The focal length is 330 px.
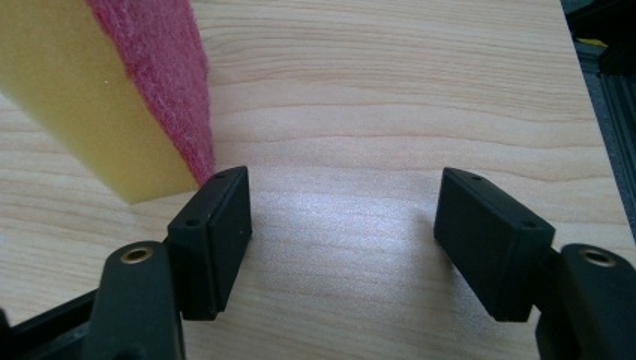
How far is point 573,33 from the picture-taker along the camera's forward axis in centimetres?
103.4

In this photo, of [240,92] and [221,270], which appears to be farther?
[240,92]

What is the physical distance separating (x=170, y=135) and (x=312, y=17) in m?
0.107

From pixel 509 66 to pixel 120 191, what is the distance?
163 mm

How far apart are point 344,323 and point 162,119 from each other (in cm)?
7.4

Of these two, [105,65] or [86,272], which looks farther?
[86,272]

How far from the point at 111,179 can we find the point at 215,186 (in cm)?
3.9

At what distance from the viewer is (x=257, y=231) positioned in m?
0.107

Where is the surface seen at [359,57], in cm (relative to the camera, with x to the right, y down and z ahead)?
(1.9, -5.5, 14.7)

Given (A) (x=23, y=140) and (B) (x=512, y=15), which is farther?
(B) (x=512, y=15)

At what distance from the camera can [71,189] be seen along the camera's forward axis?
0.374ft

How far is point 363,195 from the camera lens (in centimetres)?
11.4

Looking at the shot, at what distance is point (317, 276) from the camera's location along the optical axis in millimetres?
100

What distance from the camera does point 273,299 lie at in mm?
97

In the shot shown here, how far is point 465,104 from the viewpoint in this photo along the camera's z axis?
0.134 metres

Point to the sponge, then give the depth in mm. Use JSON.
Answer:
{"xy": [92, 98], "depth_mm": 70}

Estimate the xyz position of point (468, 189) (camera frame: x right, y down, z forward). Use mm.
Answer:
(37, 2, 79)

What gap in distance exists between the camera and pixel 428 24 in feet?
0.519
